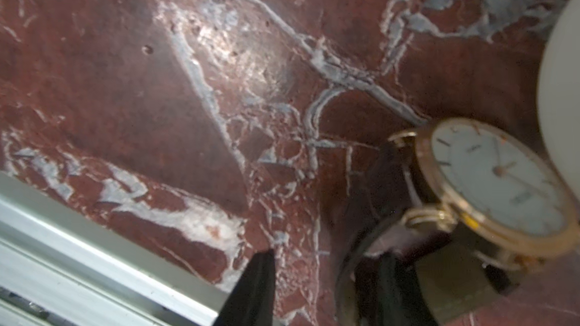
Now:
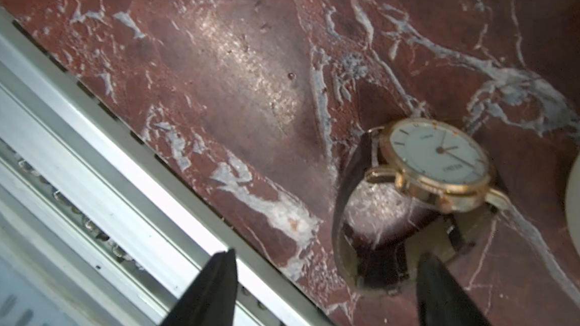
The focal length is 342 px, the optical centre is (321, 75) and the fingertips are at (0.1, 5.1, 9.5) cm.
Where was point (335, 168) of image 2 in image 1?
[240, 152]
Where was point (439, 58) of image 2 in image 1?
out of view
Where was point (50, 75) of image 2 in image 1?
out of view
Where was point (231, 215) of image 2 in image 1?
[140, 238]
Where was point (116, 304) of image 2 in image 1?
out of view
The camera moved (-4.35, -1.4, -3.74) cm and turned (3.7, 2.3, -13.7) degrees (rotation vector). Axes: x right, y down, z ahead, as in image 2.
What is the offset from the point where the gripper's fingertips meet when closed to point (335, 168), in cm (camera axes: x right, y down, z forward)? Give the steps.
Match in image 1: (240, 152)
Lens distortion: small
Without the rotation = (240, 152) rotated by (-3.7, -2.3, 13.7) degrees = (205, 153)
Shift in x = 205 - 335 = -130 px
Pixels from centre = 205 - 321 = -116 px
Depth = (focal length * move right - pixels from centre * move ahead) / shift = (342 * (-4.35) - (-116) * (-3.74)) / (-130) = (-1487.7 - 433.84) / (-130) = -1921.54 / (-130) = 14.8 cm
Right of the camera: about 0.6 cm
Down from the camera: about 3.8 cm
Offset = (right, down, depth) - fingertips = (0.6, 3.8, 14.8) - (0.1, 5.1, 9.5) = (0.5, -1.3, 5.3) cm
Between the fingers? no
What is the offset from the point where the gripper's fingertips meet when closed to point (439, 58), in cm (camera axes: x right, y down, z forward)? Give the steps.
Match in image 1: out of view, so can't triangulate
Depth: about 13.4 cm
Right of the camera = (x - centre x) * depth / focal length = (439 - 321) * 13.4 / 342 = 4.6 cm
Down from the camera = (y - centre y) * depth / focal length = (58 - 75) * 13.4 / 342 = -0.7 cm
Offset = (right, down, depth) - fingertips = (4.6, -0.7, 13.4) - (0.1, 5.1, 9.5) = (4.5, -5.8, 3.9) cm
Between the fingers? no
